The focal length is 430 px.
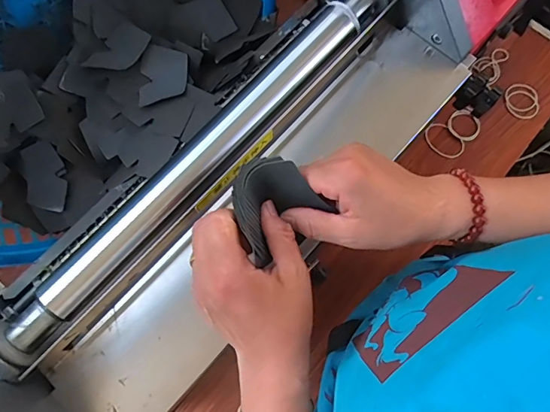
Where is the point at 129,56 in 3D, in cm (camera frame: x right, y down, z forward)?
(-16.9, -17.4, 49.8)

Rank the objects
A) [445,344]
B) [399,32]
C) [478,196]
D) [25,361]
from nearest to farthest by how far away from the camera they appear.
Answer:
[445,344] → [478,196] → [25,361] → [399,32]

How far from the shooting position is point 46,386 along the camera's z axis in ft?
1.21

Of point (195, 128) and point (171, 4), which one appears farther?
point (171, 4)

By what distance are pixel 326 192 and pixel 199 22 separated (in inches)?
14.40

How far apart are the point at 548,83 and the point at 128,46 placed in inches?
23.94

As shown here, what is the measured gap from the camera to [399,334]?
27.2 centimetres

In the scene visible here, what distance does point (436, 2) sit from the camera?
410 millimetres

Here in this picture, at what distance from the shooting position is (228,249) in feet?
0.91

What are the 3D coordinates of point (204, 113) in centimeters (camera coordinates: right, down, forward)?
(-7.8, -10.1, 47.2)

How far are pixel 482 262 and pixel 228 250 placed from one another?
169 millimetres

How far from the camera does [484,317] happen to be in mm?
216

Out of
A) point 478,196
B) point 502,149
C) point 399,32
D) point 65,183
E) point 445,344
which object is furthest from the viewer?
point 502,149

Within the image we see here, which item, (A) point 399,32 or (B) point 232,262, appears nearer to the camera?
(B) point 232,262

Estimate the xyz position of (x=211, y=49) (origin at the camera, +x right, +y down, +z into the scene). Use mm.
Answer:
(-82, -203, 560)

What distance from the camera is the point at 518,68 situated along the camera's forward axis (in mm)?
661

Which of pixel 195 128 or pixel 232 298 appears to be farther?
pixel 195 128

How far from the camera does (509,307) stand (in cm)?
21.0

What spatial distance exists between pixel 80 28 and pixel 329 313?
1.588 ft

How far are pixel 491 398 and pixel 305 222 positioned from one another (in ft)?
0.55

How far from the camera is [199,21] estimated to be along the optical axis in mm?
555

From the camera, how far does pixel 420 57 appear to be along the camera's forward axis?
0.47 m

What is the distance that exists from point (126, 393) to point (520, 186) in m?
0.36
